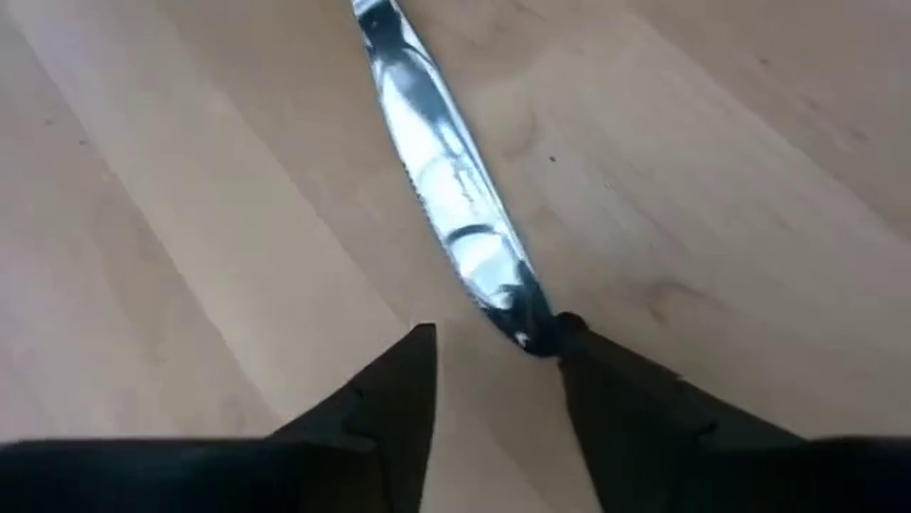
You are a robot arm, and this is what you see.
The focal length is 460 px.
The blade at [432, 137] lies roughly 1.9 inches from the fingertips.
